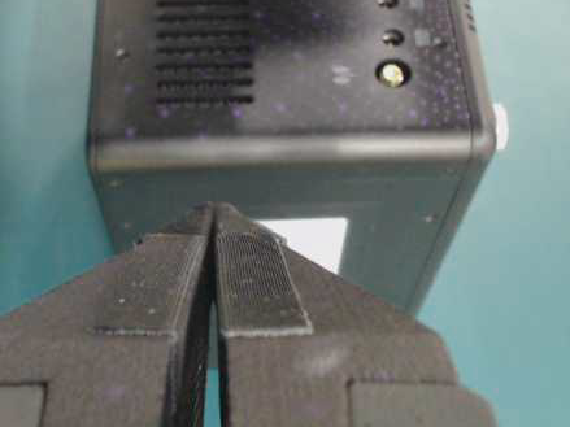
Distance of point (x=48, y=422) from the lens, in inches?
2.9 in.
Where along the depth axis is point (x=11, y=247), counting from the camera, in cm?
43.8 cm.
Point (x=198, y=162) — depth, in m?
0.247 m.
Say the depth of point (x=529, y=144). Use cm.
48.9 cm.
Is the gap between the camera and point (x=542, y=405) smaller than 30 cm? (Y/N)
N.
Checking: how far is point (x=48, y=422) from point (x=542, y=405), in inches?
14.9 in.
